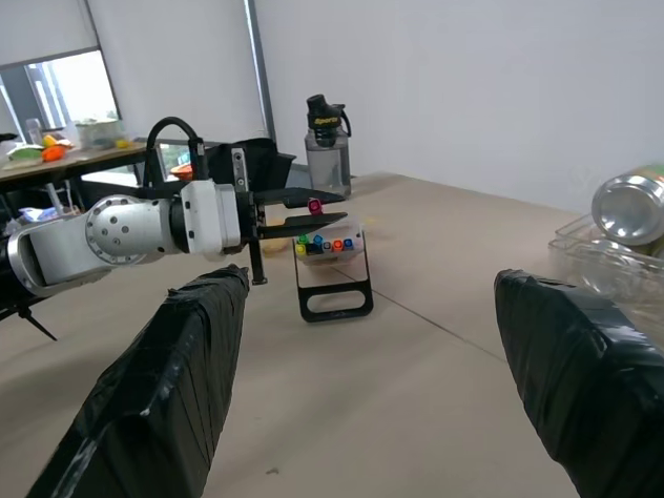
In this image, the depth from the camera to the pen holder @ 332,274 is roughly 472 millimetres.
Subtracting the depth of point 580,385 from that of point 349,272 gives 411 millimetres.
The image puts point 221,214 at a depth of 295 millimetres.
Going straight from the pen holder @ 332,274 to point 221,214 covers 202 millimetres.
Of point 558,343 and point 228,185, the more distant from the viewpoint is point 228,185.
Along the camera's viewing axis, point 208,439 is 73 millimetres out.
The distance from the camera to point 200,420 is 68 millimetres.
